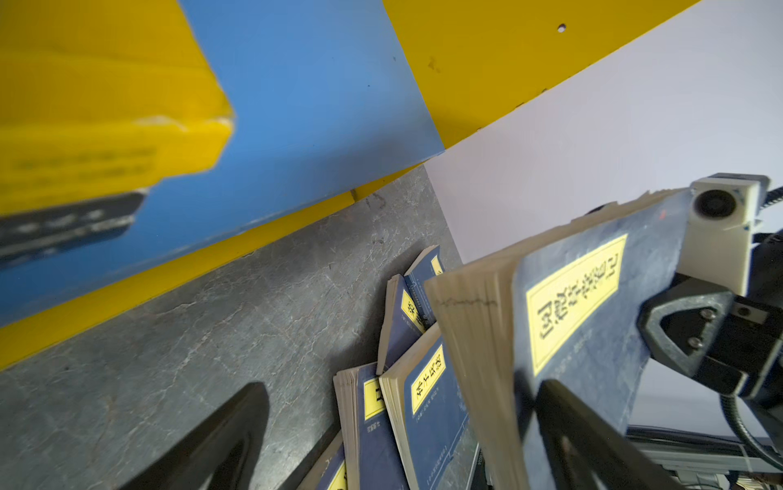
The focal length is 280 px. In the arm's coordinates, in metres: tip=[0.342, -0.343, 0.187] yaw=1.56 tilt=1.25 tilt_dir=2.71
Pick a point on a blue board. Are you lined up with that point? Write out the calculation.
Blue board: at (308, 63)
Where the gripper would land if lowered straight down: (195, 419)
Gap right in the image ~ -0.051 m (measured in the arm's xy plane; from this camera angle, the point appears right of the landing spot)
Gap up in the image ~ 0.155 m
Image right, in the arm's axes = (cos(yaw), sin(yaw)) = (cos(1.56), sin(1.56)) = (0.011, 1.000)
Image up, in the arm's axes = (-sin(yaw), cos(yaw)) = (-1.000, 0.011)
Move = gap right * image right + gap up * image up = -0.051 * (0.011, 1.000) + 0.155 * (-1.000, 0.011) = (-0.156, -0.049) m
New position = tip + move = (0.342, -0.343) + (-0.156, -0.049) = (0.186, -0.392) m
Distance to move = sqrt((-0.156)**2 + (-0.049)**2) = 0.164 m
Lined up (within 0.02 m)? 0.164 >= 0.02, so no
